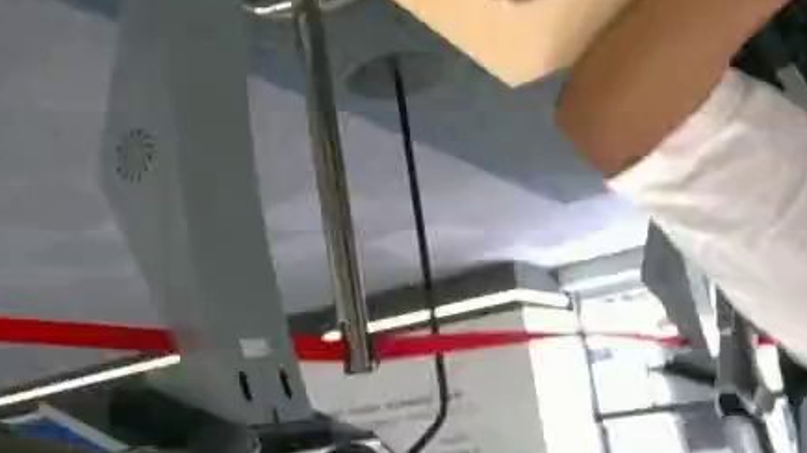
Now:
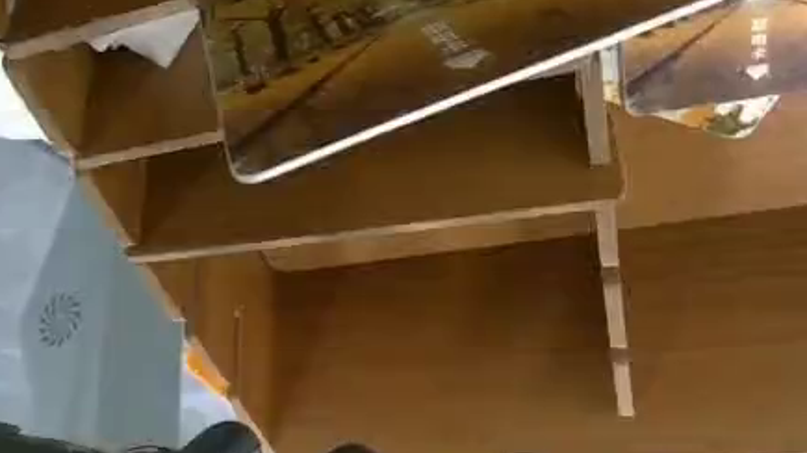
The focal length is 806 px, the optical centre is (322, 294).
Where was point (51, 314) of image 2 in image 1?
[124, 153]
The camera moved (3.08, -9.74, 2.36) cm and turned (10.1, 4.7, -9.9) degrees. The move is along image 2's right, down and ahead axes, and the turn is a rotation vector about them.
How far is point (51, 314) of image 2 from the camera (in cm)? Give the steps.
Same point in image 1: (124, 153)
Lens distortion: small
With the camera's turn undone = (124, 153) rotated by (-10.1, -4.7, 9.9) degrees = (72, 257)
Disparity in y = 257 - 314 = -57 px
Pixels from centre = 257 - 294 = -37 px
Depth = (focal length × move down - pixels from centre × move ahead) / disparity = (806 × (-9.74) - (-37) × 2.36) / (-57) = (-7850.44 - (-87.32)) / (-57) = -7763.12 / (-57) = 136.2 cm
